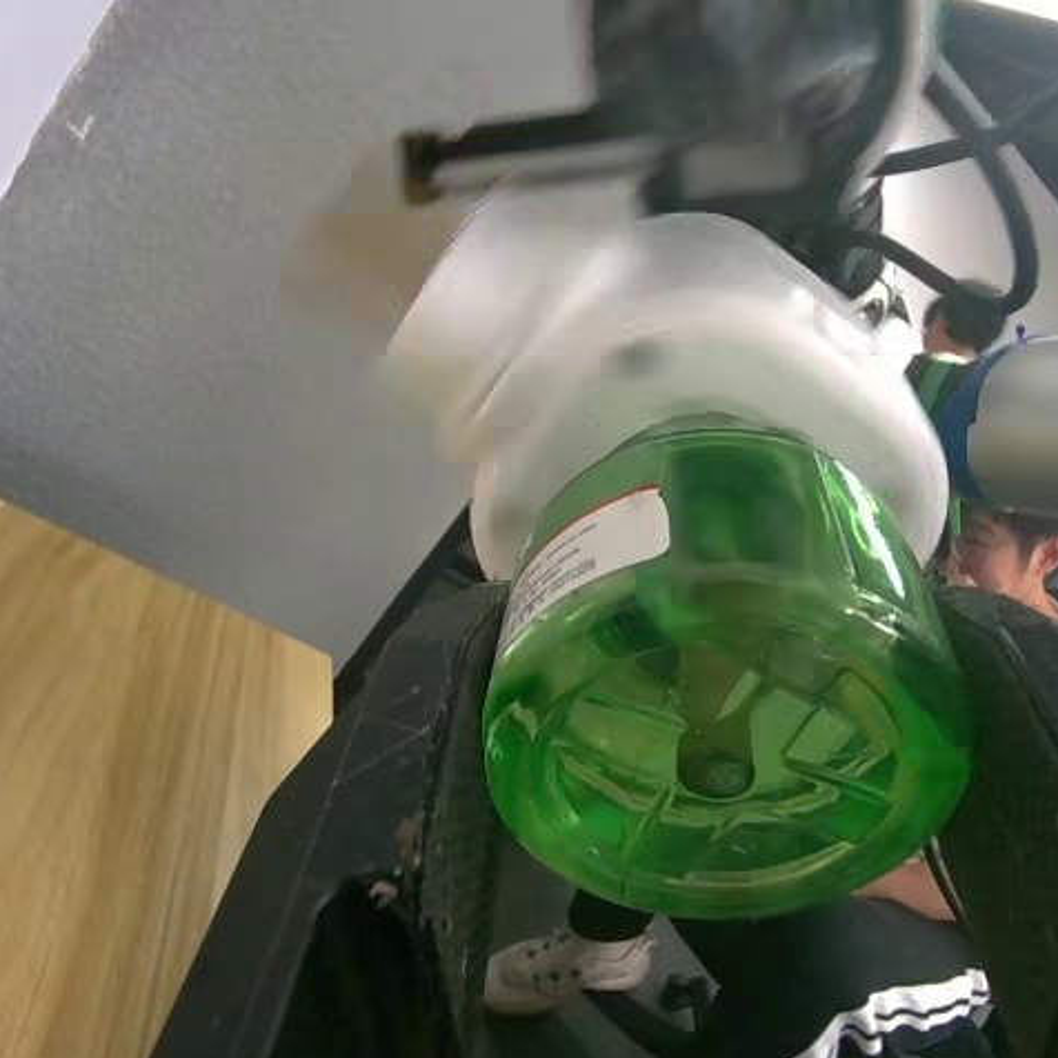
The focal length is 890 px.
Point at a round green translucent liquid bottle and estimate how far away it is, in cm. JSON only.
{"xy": [727, 723], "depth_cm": 7.6}
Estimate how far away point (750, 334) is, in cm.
10.4
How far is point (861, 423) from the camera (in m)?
0.11
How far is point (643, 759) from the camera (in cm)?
7.8
